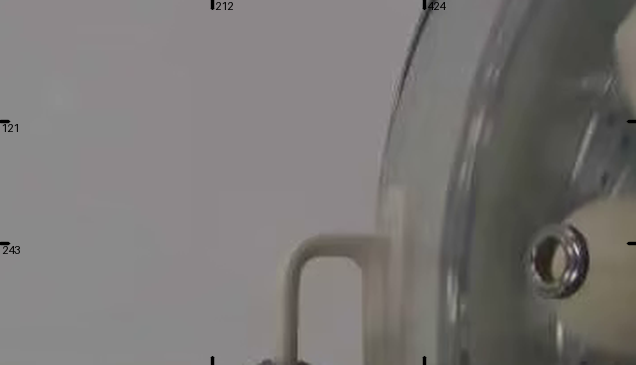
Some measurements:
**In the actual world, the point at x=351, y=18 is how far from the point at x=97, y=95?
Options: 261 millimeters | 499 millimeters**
261 millimeters

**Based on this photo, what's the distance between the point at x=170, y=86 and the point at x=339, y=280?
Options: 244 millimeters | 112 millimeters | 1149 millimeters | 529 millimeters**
244 millimeters

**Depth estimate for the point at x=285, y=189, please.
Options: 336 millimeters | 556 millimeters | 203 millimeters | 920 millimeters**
556 millimeters

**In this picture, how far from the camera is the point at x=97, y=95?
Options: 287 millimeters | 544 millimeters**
544 millimeters

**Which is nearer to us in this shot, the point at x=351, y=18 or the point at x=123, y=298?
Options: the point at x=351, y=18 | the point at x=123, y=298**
the point at x=123, y=298

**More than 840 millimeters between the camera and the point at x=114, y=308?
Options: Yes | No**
No

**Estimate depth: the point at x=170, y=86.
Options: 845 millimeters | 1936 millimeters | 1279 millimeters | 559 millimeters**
559 millimeters

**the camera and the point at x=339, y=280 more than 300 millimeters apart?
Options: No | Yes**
Yes

